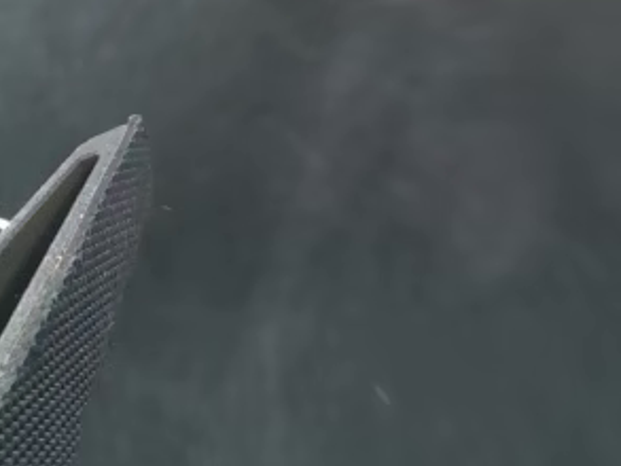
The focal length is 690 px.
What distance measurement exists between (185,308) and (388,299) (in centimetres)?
9.7

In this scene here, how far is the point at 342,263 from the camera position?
33.3cm

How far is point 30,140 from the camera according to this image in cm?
36.7

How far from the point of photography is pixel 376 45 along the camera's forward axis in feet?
1.172

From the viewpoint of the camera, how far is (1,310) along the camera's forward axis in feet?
0.305

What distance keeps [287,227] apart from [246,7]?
0.129 m

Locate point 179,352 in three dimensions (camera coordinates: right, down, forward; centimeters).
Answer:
(-6.1, 5.6, 33.4)

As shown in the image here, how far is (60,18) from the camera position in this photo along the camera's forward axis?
1.260 feet

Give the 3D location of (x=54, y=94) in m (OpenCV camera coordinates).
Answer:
(-0.137, -0.075, 0.372)

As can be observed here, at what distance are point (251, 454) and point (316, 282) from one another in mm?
83

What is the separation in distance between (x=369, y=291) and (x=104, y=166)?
22.9 cm

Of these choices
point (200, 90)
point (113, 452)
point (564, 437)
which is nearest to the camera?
point (564, 437)

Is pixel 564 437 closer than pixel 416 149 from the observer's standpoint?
Yes

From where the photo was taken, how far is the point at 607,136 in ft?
1.082

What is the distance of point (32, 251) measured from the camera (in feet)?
0.327

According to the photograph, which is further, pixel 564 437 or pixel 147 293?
pixel 147 293

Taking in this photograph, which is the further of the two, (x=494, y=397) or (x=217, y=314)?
(x=217, y=314)

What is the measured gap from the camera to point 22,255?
0.322 ft

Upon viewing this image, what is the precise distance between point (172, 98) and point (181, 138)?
0.079ft

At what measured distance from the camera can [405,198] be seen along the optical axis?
0.336 metres

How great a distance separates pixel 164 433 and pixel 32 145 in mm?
163

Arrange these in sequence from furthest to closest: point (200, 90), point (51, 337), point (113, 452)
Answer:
point (200, 90) → point (113, 452) → point (51, 337)

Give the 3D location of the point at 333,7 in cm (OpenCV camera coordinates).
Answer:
(1.3, -12.3, 36.7)
